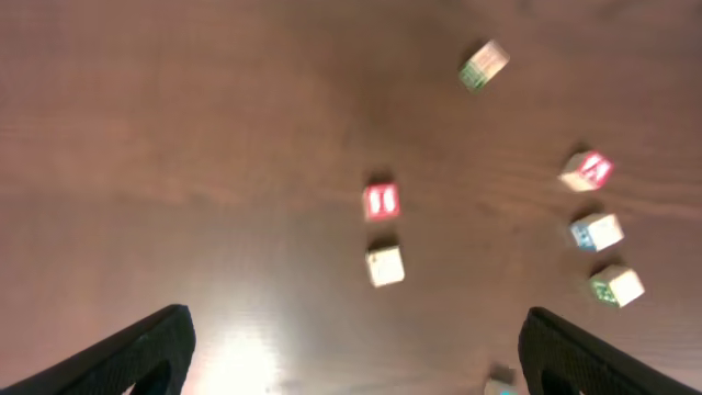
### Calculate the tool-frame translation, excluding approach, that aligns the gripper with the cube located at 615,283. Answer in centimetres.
It's 27.5 centimetres right and 17.2 centimetres down in the gripper's frame.

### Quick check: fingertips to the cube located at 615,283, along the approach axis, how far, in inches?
8.8 inches in the pointing direction.

